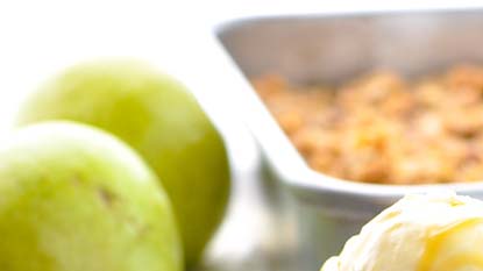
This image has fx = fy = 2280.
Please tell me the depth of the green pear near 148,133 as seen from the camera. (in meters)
0.699 m
